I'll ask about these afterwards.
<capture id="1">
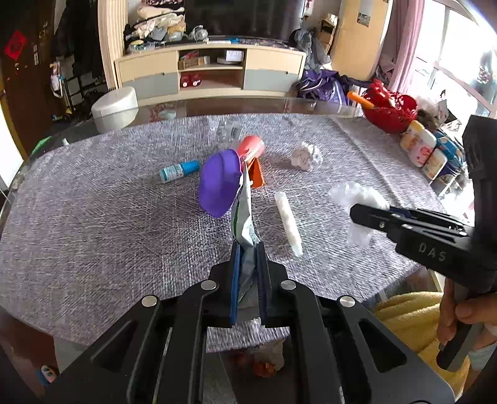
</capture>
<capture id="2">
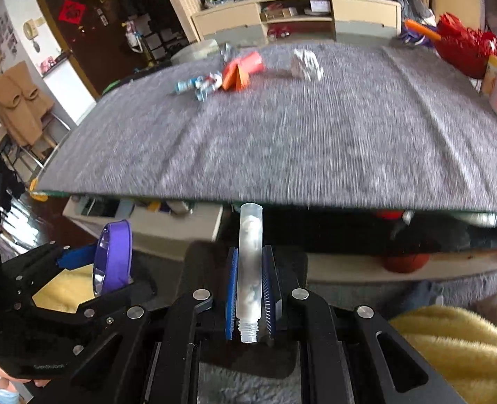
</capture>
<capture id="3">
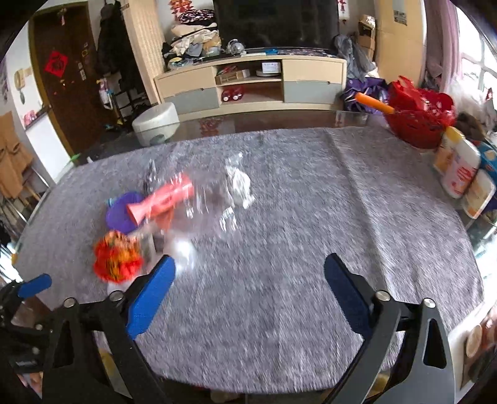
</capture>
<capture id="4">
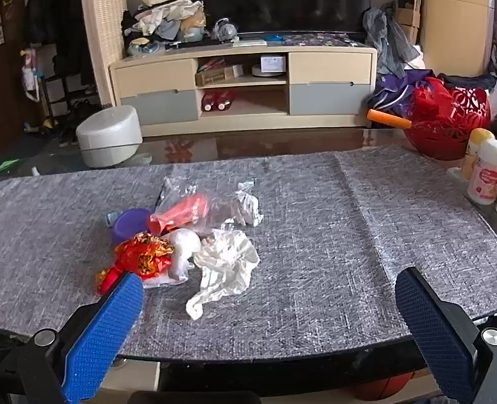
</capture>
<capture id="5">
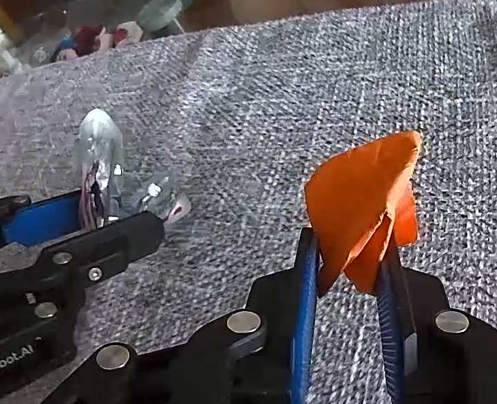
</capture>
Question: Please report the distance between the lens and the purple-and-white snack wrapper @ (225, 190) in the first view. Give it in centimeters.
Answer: About 19 cm.

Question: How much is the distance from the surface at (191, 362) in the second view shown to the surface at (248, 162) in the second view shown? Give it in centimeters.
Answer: It's about 17 cm.

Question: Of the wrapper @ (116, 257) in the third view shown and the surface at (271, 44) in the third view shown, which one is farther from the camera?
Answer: It would be the surface at (271, 44) in the third view shown.

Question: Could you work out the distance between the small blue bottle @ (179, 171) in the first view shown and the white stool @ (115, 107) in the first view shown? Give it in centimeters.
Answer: The distance is about 101 cm.

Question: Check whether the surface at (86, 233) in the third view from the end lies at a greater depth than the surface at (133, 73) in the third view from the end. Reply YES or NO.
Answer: NO.

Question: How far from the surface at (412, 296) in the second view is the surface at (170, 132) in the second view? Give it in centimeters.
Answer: Just about 58 cm.

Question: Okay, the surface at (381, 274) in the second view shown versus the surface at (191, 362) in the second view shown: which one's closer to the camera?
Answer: It's the surface at (191, 362) in the second view shown.

